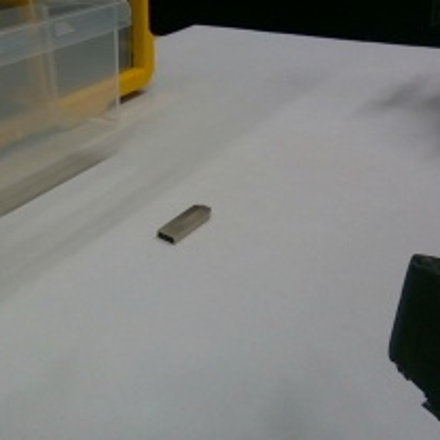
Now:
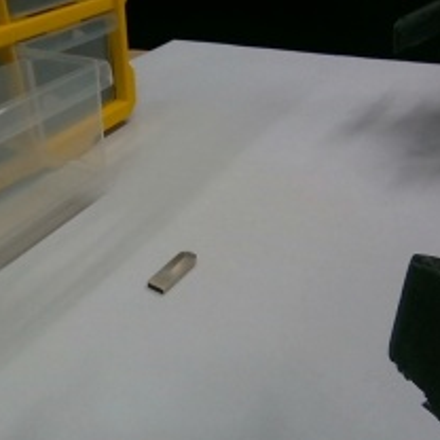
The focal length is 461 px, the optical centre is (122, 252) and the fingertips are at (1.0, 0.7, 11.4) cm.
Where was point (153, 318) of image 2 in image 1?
[161, 269]
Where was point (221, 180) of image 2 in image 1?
[239, 144]
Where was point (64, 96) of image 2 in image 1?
[78, 28]
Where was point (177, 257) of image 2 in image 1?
[190, 209]
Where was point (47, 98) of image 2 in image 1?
[60, 26]
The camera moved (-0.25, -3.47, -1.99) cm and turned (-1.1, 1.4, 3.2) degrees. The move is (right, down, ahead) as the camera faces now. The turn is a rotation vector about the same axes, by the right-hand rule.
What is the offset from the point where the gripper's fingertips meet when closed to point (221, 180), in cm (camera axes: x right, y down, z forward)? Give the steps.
In image 1: (239, 144)
Lens distortion: small
With the camera's turn undone = (239, 144) rotated by (1.1, -1.4, -3.2) degrees = (221, 129)
Parallax in y = 129 − 180 = -51 px
Pixels from centre = 129 − 252 = -123 px
Depth = (focal length × move down − pixels from centre × move ahead) ÷ parallax = (461 × (-3.47) − (-123) × (-1.99)) ÷ (-51) = (-1599.67 − 244.77) ÷ (-51) = -1844.44 ÷ (-51) = 36.2 cm
Right of the camera = (x − centre x) × depth ÷ focal length = (221 − 122) × 36.2 ÷ 461 = 7.8 cm
Down from the camera = (y − centre y) × depth ÷ focal length = (180 − 252) × 36.2 ÷ 461 = -5.7 cm
Offset = (right, down, depth) − fingertips = (7.8, -5.7, 36.2) − (1.0, 0.7, 11.4) = (6.8, -6.4, 24.8) cm
Between the fingers? no
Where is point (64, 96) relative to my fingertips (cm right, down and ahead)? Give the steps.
In image 1: (78, 28)
Lens distortion: small
With the camera's turn undone = (78, 28) rotated by (1.1, -1.4, -3.2) degrees = (53, 19)
Parallax in y = 19 − 96 = -77 px
Pixels from centre = 19 − 252 = -233 px
Depth = (focal length × move down − pixels from centre × move ahead) ÷ parallax = (461 × (-3.47) − (-233) × (-1.99)) ÷ (-77) = (-1599.67 − 463.67) ÷ (-77) = -2063.34 ÷ (-77) = 26.8 cm
Right of the camera = (x − centre x) × depth ÷ focal length = (64 − 122) × 26.8 ÷ 461 = -3.4 cm
Down from the camera = (y − centre y) × depth ÷ focal length = (96 − 252) × 26.8 ÷ 461 = -9.1 cm
Offset = (right, down, depth) − fingertips = (-3.4, -9.1, 26.8) − (1.0, 0.7, 11.4) = (-4.4, -9.8, 15.4) cm
Between the fingers? no
